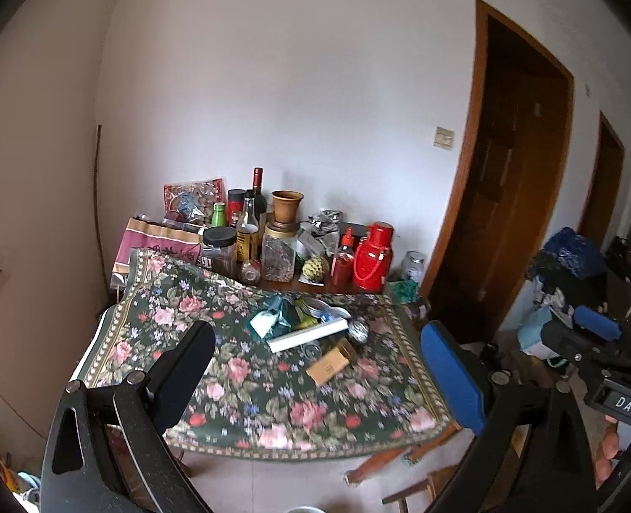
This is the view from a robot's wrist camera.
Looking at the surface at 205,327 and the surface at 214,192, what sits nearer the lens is the surface at 205,327.
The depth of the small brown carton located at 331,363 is 0.45 m.
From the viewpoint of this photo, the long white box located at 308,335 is 0.48 m away.
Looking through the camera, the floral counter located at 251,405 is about 0.38 m away.
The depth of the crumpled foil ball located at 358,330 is 0.52 m.
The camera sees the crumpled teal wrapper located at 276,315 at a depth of 0.52 m.
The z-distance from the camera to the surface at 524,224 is 1.24 m.
